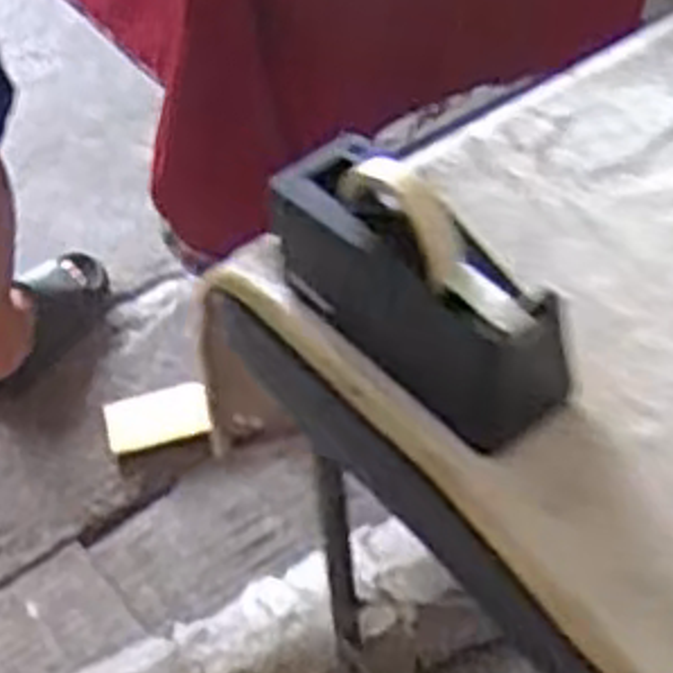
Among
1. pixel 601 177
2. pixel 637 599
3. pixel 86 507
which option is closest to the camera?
pixel 637 599

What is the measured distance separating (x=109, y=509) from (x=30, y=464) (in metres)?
0.128

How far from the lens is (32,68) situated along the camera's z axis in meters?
2.185

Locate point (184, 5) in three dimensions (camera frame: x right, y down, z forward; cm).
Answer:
(-17.0, -37.0, 151.3)

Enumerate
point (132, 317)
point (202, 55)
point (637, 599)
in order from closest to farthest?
1. point (637, 599)
2. point (202, 55)
3. point (132, 317)

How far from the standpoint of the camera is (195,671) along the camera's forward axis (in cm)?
150.9

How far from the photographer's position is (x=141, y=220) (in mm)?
2048

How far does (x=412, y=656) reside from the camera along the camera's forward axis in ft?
4.980

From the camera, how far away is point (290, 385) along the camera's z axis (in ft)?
2.932

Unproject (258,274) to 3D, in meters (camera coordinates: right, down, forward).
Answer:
(-0.054, -0.043, 0.946)

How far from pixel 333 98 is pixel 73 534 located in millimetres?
607

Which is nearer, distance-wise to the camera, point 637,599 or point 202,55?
point 637,599

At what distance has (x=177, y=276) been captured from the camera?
1880 mm

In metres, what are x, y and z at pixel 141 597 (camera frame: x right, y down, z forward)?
(-0.225, 0.299, 1.599)

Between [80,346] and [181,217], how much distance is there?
1.119ft

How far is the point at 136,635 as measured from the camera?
1557 millimetres

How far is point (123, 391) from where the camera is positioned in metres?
1.788

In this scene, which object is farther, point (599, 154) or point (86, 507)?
point (86, 507)

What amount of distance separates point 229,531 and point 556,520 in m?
0.924

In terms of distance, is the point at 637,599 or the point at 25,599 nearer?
the point at 637,599

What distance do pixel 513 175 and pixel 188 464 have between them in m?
0.838

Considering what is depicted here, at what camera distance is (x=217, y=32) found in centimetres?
151.5

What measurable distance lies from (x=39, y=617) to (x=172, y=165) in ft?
1.787
